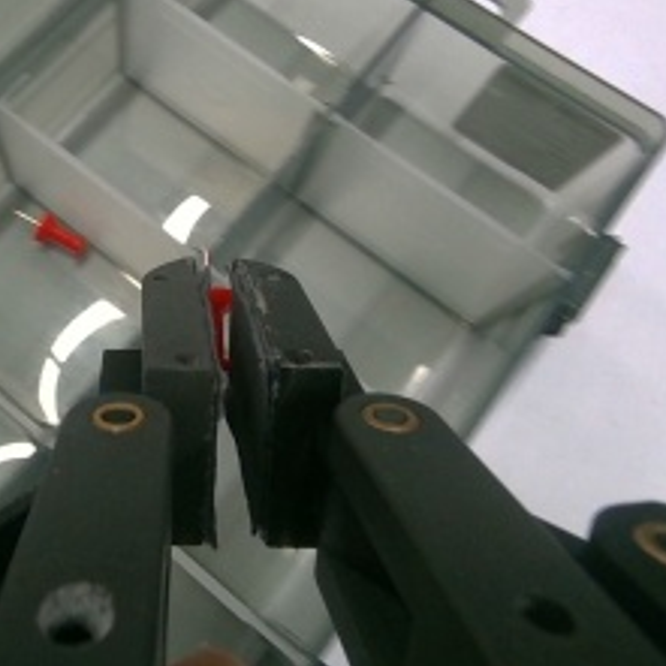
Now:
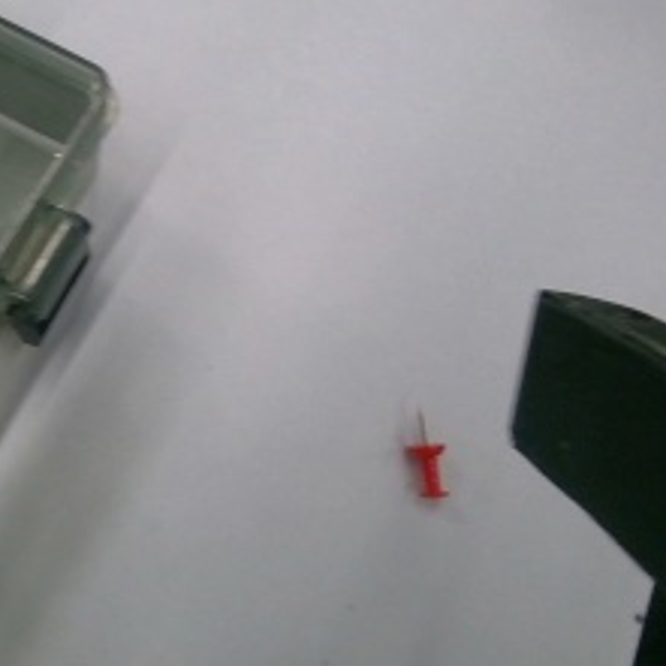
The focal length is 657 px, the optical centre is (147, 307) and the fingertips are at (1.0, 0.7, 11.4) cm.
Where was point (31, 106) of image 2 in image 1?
[523, 140]
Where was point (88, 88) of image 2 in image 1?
[633, 133]
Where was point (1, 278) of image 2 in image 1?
[566, 287]
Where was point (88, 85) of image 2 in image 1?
[639, 130]
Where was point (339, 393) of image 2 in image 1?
out of view
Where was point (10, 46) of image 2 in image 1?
[556, 84]
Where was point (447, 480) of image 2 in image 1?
out of view
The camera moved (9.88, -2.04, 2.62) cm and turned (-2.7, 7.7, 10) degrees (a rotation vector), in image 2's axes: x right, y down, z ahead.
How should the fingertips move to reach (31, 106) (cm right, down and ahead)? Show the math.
In image 1: (523, 140)
Lens distortion: small
Without the rotation = (523, 140) rotated by (2.7, -7.7, -10) degrees = (384, 65)
Disparity in x = 384 - 31 = 353 px
Pixels from centre = 384 - 147 = 237 px
Depth = (focal length * move right - pixels from centre * move ahead) / disparity = (657 * 9.88 - 237 * 2.62) / 353 = (6491.16 - 620.94) / 353 = 5870.22 / 353 = 16.6 cm
Right of the camera = (x - centre x) * depth / focal length = (31 - 147) * 16.6 / 657 = -2.9 cm
Down from the camera = (y - centre y) * depth / focal length = (106 - 307) * 16.6 / 657 = -5.1 cm
From the fingertips = (right, down, depth) - fingertips = (-2.9, -5.1, 16.6) - (1.0, 0.7, 11.4) = (-3.9, -5.8, 5.2) cm
Would the fingertips close on that exact spot? no
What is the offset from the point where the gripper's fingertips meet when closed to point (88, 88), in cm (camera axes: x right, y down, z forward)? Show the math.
In image 1: (633, 133)
Lens distortion: small
Without the rotation = (633, 133) rotated by (2.7, -7.7, -10) degrees = (478, 45)
Disparity in x = 478 - 88 = 390 px
Pixels from centre = 478 - 147 = 331 px
Depth = (focal length * move right - pixels from centre * move ahead) / disparity = (657 * 9.88 - 331 * 2.62) / 390 = (6491.16 - 867.22) / 390 = 5623.94 / 390 = 14.4 cm
Right of the camera = (x - centre x) * depth / focal length = (88 - 147) * 14.4 / 657 = -1.3 cm
Down from the camera = (y - centre y) * depth / focal length = (88 - 307) * 14.4 / 657 = -4.8 cm
From the fingertips = (right, down, depth) - fingertips = (-1.3, -4.8, 14.4) - (1.0, 0.7, 11.4) = (-2.3, -5.5, 3.0) cm
Would the fingertips close on that exact spot? no
